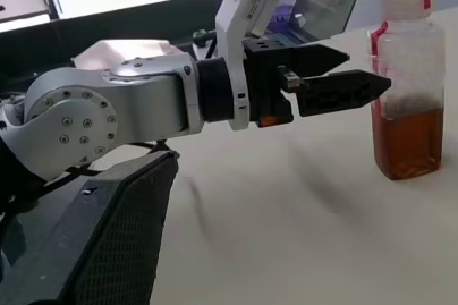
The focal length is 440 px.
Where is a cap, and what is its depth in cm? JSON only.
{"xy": [403, 3], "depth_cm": 34.5}
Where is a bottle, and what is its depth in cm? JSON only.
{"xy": [407, 45], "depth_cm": 34.9}
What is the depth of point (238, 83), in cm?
32.0
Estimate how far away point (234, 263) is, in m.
0.326
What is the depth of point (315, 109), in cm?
33.3
